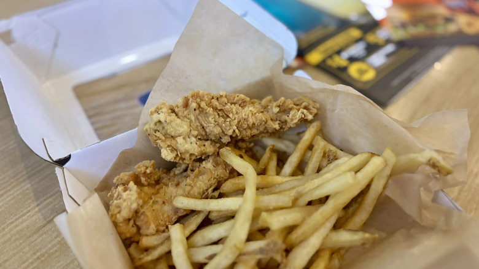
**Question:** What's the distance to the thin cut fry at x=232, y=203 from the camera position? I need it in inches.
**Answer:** 10.4 inches

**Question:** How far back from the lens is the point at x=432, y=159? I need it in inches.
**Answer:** 10.4 inches

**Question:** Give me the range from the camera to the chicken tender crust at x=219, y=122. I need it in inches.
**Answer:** 11.8 inches

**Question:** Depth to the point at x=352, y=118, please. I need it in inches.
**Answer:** 12.4 inches

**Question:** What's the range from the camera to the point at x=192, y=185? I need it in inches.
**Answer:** 11.6 inches

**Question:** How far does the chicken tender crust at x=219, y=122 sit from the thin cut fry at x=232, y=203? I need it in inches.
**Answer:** 2.5 inches

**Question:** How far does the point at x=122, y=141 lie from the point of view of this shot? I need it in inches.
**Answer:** 12.5 inches

